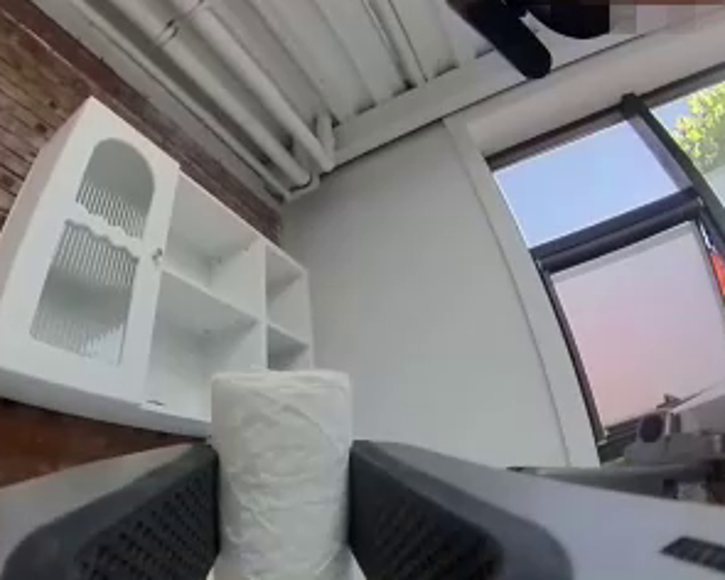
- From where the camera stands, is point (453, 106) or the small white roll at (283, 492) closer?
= small white roll at (283, 492)
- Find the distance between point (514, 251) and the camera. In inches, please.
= 60.8
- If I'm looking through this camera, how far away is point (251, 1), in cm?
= 138.5
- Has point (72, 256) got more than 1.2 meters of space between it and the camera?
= no
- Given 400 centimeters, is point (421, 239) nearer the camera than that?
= yes
